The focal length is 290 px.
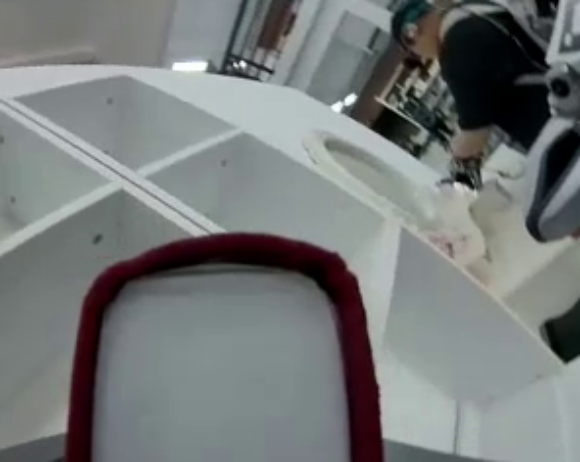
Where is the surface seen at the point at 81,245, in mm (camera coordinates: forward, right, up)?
(255, -212, -8)

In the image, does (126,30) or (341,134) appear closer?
(341,134)

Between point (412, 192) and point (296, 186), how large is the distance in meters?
1.098

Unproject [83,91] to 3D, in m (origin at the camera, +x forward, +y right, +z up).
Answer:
(0.447, -0.359, 0.280)

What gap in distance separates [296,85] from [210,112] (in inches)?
137.89

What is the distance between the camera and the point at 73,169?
0.962 feet

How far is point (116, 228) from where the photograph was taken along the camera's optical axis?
30.3 centimetres

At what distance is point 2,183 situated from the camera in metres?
0.364

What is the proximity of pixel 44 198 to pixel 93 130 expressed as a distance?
0.241 m

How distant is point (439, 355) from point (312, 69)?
3.598 m

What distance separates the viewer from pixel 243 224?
600 mm

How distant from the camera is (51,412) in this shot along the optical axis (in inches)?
9.67

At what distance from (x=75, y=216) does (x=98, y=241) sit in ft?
0.205

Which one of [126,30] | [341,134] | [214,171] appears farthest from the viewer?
[126,30]

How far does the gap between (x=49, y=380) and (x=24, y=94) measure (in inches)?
17.58

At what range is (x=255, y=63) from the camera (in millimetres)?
3800

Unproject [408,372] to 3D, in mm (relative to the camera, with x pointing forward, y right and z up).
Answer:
(610, 273, -297)

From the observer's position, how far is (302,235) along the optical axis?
0.569 metres

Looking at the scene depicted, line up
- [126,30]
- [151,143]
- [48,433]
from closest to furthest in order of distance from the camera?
[48,433], [151,143], [126,30]

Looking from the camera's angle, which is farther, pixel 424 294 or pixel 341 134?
pixel 341 134

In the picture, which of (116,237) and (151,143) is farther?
(151,143)

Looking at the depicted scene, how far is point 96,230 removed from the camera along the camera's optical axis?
0.270 m

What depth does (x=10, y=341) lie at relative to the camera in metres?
0.197
